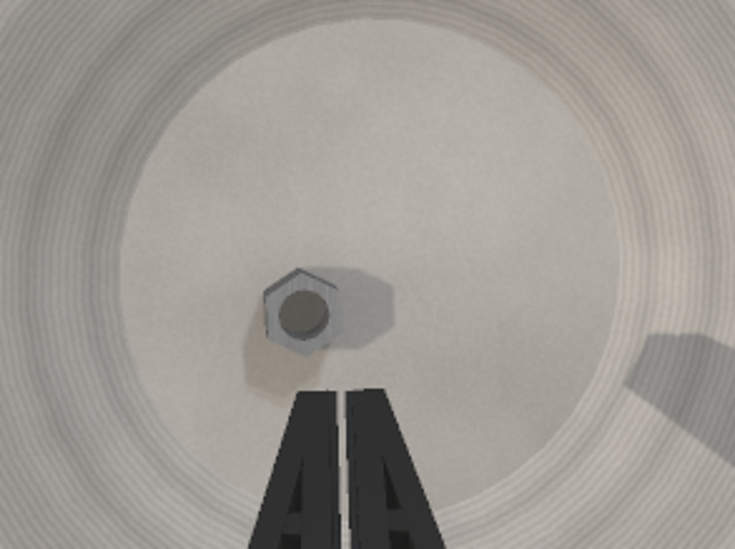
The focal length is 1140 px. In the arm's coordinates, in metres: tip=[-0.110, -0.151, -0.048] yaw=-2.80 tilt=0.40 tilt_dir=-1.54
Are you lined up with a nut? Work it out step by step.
Nut: pixel (309, 337)
Going straight down, the gripper lands at: (307, 350)
Error right in the image ~ 0.000 m
Error up in the image ~ 0.004 m
Image right, in the arm's axes = (cos(yaw), sin(yaw)) = (cos(-2.80), sin(-2.80)) = (-0.942, -0.335)
Image up, in the arm's axes = (-sin(yaw), cos(yaw)) = (0.335, -0.942)
Move = error right * image right + error up * image up = 0.000 * (-0.942, -0.335) + 0.004 * (0.335, -0.942) = (0.001, -0.004) m
Target = tip + move = (-0.110, -0.151) + (0.001, -0.004) = (-0.109, -0.155) m
Distance to move = sqrt(0.001**2 + (-0.004)**2) = 0.004 m
Lined up (within 0.02 m)? 0.004 < 0.02, so yes
